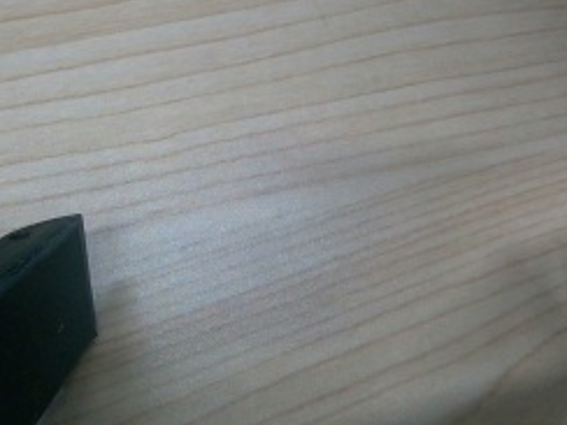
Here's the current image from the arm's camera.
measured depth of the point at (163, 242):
10.7 centimetres
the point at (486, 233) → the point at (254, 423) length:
6.2 centimetres
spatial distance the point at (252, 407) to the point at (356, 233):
4.2 centimetres
